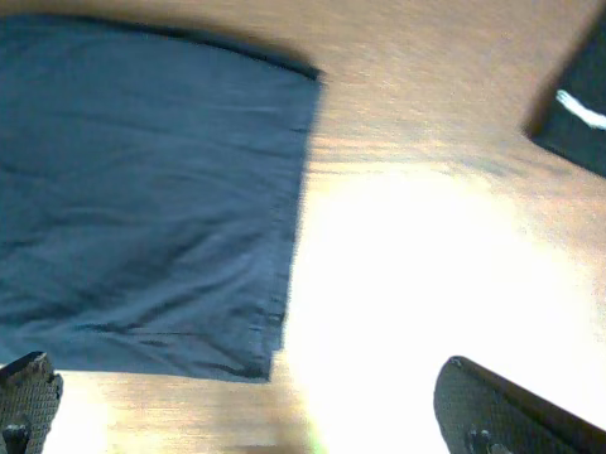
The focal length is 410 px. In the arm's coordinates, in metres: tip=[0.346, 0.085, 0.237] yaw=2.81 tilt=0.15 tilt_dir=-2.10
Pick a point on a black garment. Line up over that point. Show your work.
Black garment: pixel (595, 130)
Going straight down, the gripper lands at: (238, 184)
Gap right in the image: about 0.283 m
Gap up in the image: about 0.045 m
Image right, in the arm's axes = (cos(yaw), sin(yaw)) = (cos(2.81), sin(2.81)) = (-0.946, 0.326)
Image up, in the arm's axes = (-sin(yaw), cos(yaw)) = (-0.326, -0.946)
Move = gap right * image right + gap up * image up = 0.283 * (-0.946, 0.326) + 0.045 * (-0.326, -0.946) = (-0.282, 0.050) m
New position = tip + move = (0.346, 0.085) + (-0.282, 0.050) = (0.064, 0.135) m
Length of the move = sqrt((-0.282)^2 + 0.050^2) = 0.286 m
Lined up to begin with (within 0.02 m)? 0.286 >= 0.02, so no
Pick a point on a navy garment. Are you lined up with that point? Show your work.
Navy garment: pixel (76, 146)
Going straight down, the gripper lands at: (238, 184)
Gap right in the image: about -0.126 m
Gap up in the image: about 0.029 m
Image right, in the arm's axes = (cos(yaw), sin(yaw)) = (cos(2.81), sin(2.81)) = (-0.946, 0.326)
Image up, in the arm's axes = (-sin(yaw), cos(yaw)) = (-0.326, -0.946)
Move = gap right * image right + gap up * image up = -0.126 * (-0.946, 0.326) + 0.029 * (-0.326, -0.946) = (0.110, -0.069) m
New position = tip + move = (0.346, 0.085) + (0.110, -0.069) = (0.456, 0.016) m
Length of the move = sqrt(0.110^2 + (-0.069)^2) = 0.130 m
Lined up (within 0.02 m)? 0.130 >= 0.02, so no
